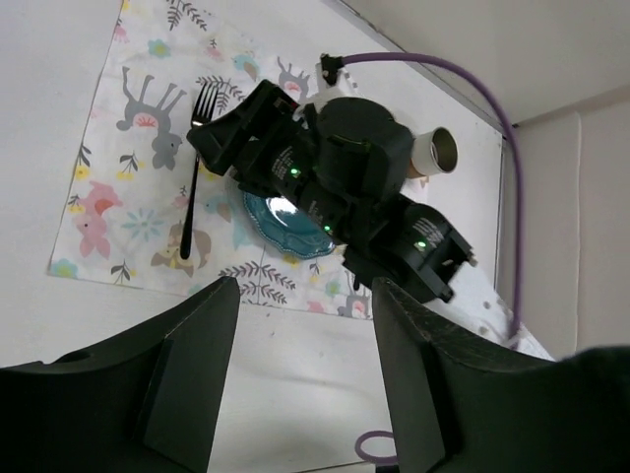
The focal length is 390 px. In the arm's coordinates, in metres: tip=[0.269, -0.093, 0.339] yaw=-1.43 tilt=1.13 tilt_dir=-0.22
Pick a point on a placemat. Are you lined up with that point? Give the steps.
Placemat: at (119, 236)
Going straight down, the gripper lands at: (129, 286)
Offset right in the picture ≈ -0.013 m
Offset up in the picture ≈ 0.053 m
Picture right, in the arm's axes = (cos(yaw), sin(yaw)) = (cos(-1.43), sin(-1.43)) = (0.140, -0.990)
Picture up, in the arm's axes = (-sin(yaw), cos(yaw)) = (0.990, 0.140)
Move = offset right * picture right + offset up * picture up = -0.013 * (0.140, -0.990) + 0.053 * (0.990, 0.140) = (0.051, 0.020) m
New position = tip + move = (0.269, -0.093) + (0.051, 0.020) = (0.320, -0.073) m
Length of the move = sqrt(0.051^2 + 0.020^2) = 0.055 m
Lined up (within 0.02 m)? 0.055 >= 0.02, so no
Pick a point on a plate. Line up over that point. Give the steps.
Plate: at (283, 226)
Going straight down, the gripper lands at: (129, 286)
Offset right in the picture ≈ 0.185 m
Offset up in the picture ≈ 0.082 m
Picture right, in the arm's axes = (cos(yaw), sin(yaw)) = (cos(-1.43), sin(-1.43)) = (0.140, -0.990)
Picture up, in the arm's axes = (-sin(yaw), cos(yaw)) = (0.990, 0.140)
Move = offset right * picture right + offset up * picture up = 0.185 * (0.140, -0.990) + 0.082 * (0.990, 0.140) = (0.107, -0.172) m
New position = tip + move = (0.269, -0.093) + (0.107, -0.172) = (0.376, -0.265) m
Length of the move = sqrt(0.107^2 + (-0.172)^2) = 0.203 m
Lined up before moving (within 0.02 m)? 0.203 >= 0.02, so no
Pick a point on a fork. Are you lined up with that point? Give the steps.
Fork: at (207, 101)
Going straight down, the gripper lands at: (129, 286)
Offset right in the picture ≈ 0.076 m
Offset up in the picture ≈ 0.230 m
Picture right, in the arm's axes = (cos(yaw), sin(yaw)) = (cos(-1.43), sin(-1.43)) = (0.140, -0.990)
Picture up, in the arm's axes = (-sin(yaw), cos(yaw)) = (0.990, 0.140)
Move = offset right * picture right + offset up * picture up = 0.076 * (0.140, -0.990) + 0.230 * (0.990, 0.140) = (0.238, -0.043) m
New position = tip + move = (0.269, -0.093) + (0.238, -0.043) = (0.507, -0.136) m
Length of the move = sqrt(0.238^2 + (-0.043)^2) = 0.242 m
Lined up (within 0.02 m)? 0.242 >= 0.02, so no
